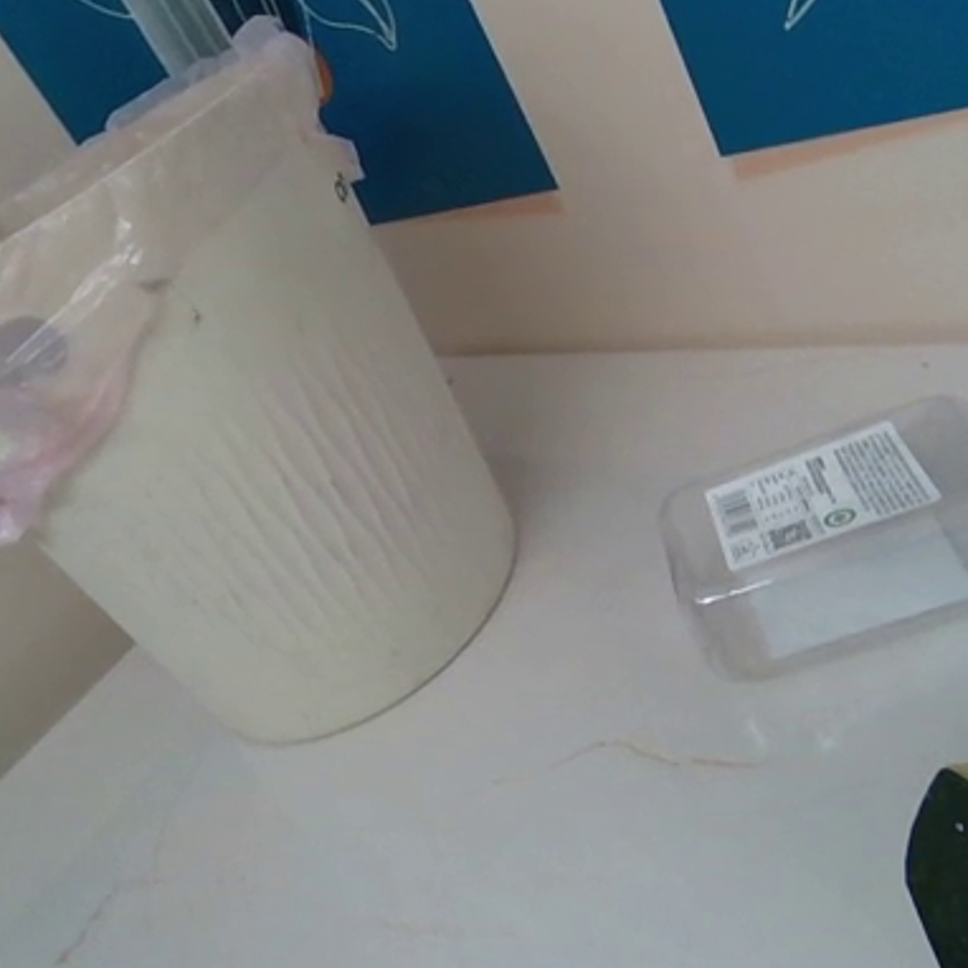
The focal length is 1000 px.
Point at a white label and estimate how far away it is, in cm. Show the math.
Position in the image: (857, 482)
Edge pixels: (718, 528), (915, 461)
Apparent size = √((915 − 718)² + (528 − 461)²) = 208 px
Physical size ≈ 8.2 cm
Distance = focal length × physical size ÷ apparent size = 1000 × 8.2 ÷ 208 = 39.4 cm
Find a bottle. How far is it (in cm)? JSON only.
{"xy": [908, 520], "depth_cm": 37.8}
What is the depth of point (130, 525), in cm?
44.7
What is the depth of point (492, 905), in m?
0.40
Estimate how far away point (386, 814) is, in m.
0.47
